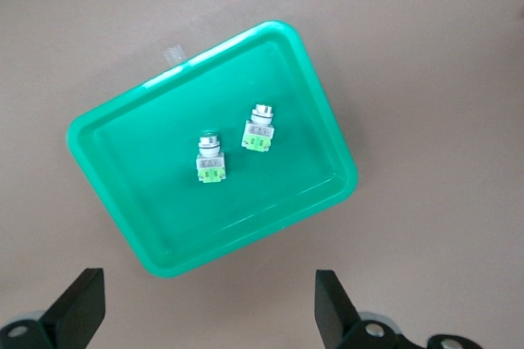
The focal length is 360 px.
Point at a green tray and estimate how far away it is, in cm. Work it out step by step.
Location: (140, 193)
Edge pixels: (105, 206), (327, 100)
Span in pixels = √((327 - 105)² + (206 - 100)²) = 246 px
Real span ≈ 33.1 cm
Depth = focal length × real span / span in pixels = 360 × 33.1 / 246 = 48.4 cm
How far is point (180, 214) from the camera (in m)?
0.53
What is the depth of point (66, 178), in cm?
51.2
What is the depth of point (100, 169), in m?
0.49
